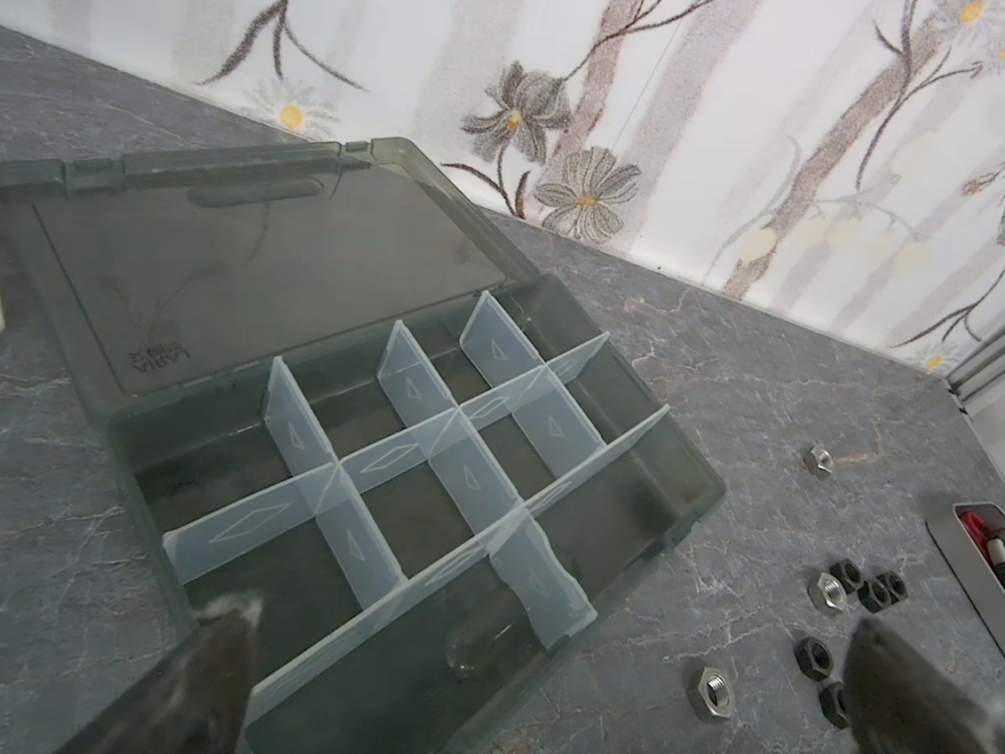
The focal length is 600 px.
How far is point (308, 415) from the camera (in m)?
0.288
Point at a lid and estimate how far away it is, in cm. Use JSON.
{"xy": [203, 259], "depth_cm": 38.2}
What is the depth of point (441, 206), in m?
0.520
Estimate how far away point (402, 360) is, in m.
0.357
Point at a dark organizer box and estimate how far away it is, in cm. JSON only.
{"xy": [393, 448], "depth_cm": 31.5}
